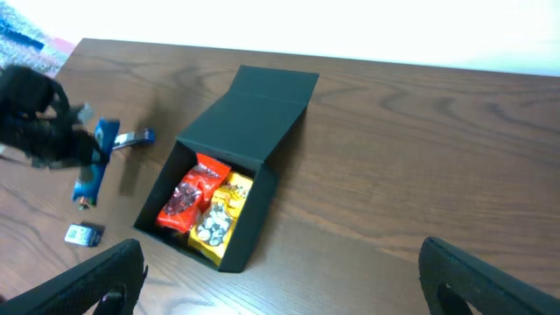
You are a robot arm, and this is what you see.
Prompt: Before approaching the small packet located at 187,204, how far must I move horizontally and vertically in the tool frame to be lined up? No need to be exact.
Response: It's 0.16 meters to the left and 0.21 meters down in the gripper's frame.

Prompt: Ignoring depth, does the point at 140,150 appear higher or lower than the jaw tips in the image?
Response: In the image, the point at 140,150 appears higher than the jaw tips.

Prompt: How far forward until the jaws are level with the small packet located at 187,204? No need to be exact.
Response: 0.35 meters more.

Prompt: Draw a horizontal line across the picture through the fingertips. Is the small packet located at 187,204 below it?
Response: No.

